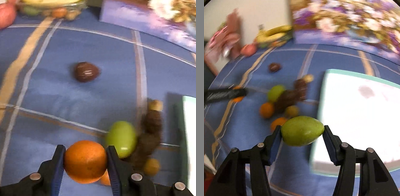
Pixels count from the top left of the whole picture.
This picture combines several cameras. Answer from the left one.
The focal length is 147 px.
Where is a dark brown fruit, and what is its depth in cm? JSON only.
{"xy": [86, 71], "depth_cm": 22.7}
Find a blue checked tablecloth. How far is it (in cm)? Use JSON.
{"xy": [33, 109], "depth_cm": 21.5}
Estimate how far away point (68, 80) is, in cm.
24.2
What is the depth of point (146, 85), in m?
0.25
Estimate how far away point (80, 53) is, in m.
0.27
